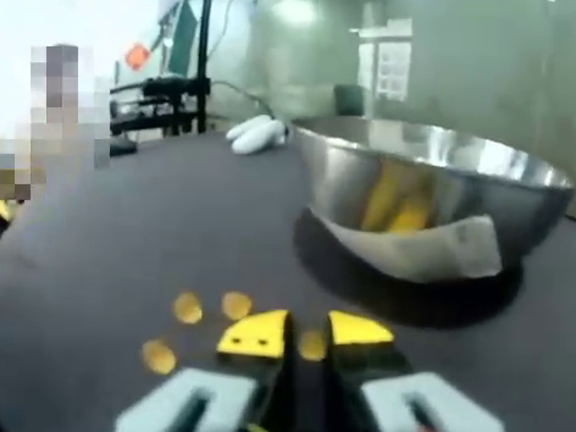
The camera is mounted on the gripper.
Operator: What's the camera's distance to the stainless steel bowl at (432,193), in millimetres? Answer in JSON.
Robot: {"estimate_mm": 76}
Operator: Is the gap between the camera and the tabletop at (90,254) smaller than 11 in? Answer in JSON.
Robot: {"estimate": true}
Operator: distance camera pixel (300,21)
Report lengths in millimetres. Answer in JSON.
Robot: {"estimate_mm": 636}
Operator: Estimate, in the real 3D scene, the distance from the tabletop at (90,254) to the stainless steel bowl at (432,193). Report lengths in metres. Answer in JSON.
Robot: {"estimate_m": 0.233}
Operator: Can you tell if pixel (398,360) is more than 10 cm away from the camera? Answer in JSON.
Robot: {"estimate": false}
